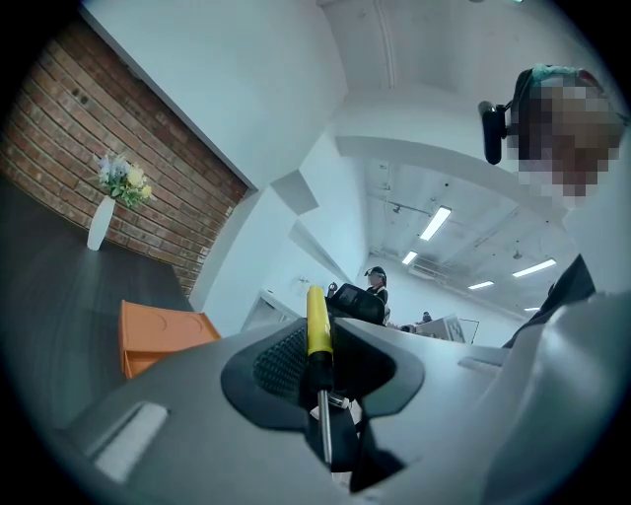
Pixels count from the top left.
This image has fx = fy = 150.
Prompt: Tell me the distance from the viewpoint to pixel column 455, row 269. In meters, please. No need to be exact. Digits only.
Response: 3.7

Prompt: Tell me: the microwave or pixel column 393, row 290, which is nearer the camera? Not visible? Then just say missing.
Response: missing

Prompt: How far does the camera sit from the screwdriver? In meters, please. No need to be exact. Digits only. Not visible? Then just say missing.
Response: 0.1

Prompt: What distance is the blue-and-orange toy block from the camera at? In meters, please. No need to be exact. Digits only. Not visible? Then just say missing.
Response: missing

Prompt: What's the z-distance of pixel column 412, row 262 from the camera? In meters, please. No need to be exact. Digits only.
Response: 4.4

